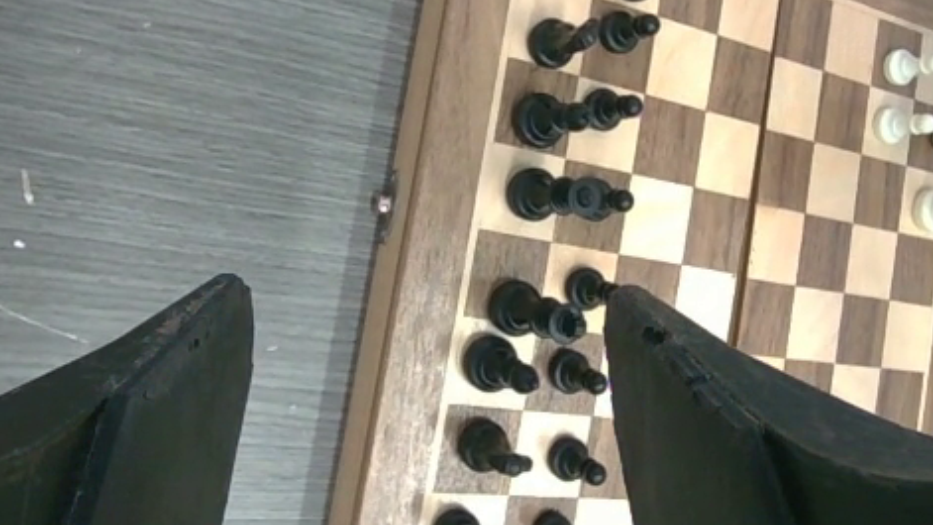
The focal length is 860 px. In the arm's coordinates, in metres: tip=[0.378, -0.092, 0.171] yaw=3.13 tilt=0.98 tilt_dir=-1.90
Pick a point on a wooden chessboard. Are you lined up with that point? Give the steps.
Wooden chessboard: at (769, 238)
Where the gripper would land if lowered vertically: (240, 264)
Offset right in the picture ≈ 0.210 m
Offset up in the picture ≈ 0.007 m
Picture right, in the arm's axes = (cos(yaw), sin(yaw)) = (cos(3.13), sin(3.13)) = (-1.000, 0.012)
Picture up, in the arm's axes = (-sin(yaw), cos(yaw)) = (-0.012, -1.000)
Move = offset right * picture right + offset up * picture up = 0.210 * (-1.000, 0.012) + 0.007 * (-0.012, -1.000) = (-0.210, -0.004) m
Target = tip + move = (0.378, -0.092) + (-0.210, -0.004) = (0.168, -0.096) m
Length of the move = sqrt((-0.210)^2 + (-0.004)^2) = 0.210 m
Lined up (within 0.02 m)? 0.210 >= 0.02, so no
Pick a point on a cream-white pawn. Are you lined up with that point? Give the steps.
Cream-white pawn: at (904, 66)
Where the gripper would land if lowered vertically: (240, 264)
Offset right in the picture ≈ 0.282 m
Offset up in the picture ≈ 0.082 m
Picture right, in the arm's axes = (cos(yaw), sin(yaw)) = (cos(3.13), sin(3.13)) = (-1.000, 0.012)
Picture up, in the arm's axes = (-sin(yaw), cos(yaw)) = (-0.012, -1.000)
Move = offset right * picture right + offset up * picture up = 0.282 * (-1.000, 0.012) + 0.082 * (-0.012, -1.000) = (-0.283, -0.079) m
Target = tip + move = (0.378, -0.092) + (-0.283, -0.079) = (0.095, -0.171) m
Length of the move = sqrt((-0.283)^2 + (-0.079)^2) = 0.294 m
Lined up (within 0.02 m)? 0.294 >= 0.02, so no
